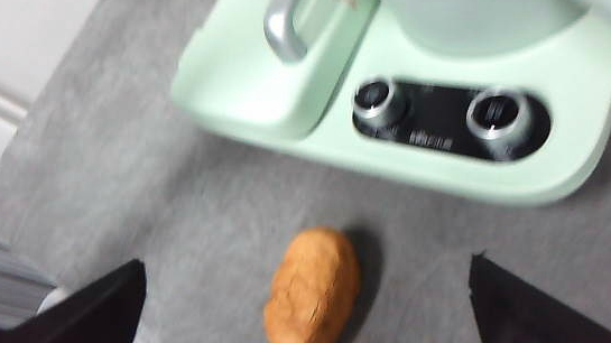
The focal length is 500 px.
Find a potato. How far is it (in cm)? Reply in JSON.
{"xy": [313, 294], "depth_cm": 33.8}
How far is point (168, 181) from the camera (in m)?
0.55
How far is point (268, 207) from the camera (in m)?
0.46
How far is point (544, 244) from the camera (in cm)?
31.4
